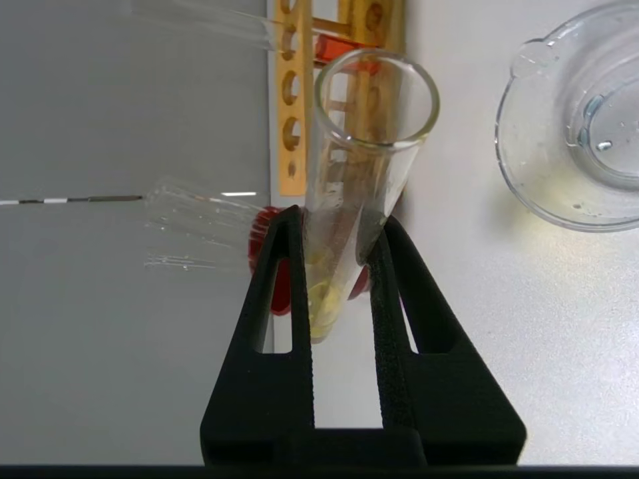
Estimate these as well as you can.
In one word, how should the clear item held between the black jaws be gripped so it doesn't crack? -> Gently
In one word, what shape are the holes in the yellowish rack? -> Round
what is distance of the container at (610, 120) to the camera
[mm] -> roughly 208 mm
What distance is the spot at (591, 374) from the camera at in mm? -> roughly 229 mm
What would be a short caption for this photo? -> Gripper holding a test tube
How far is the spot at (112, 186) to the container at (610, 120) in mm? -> roughly 404 mm
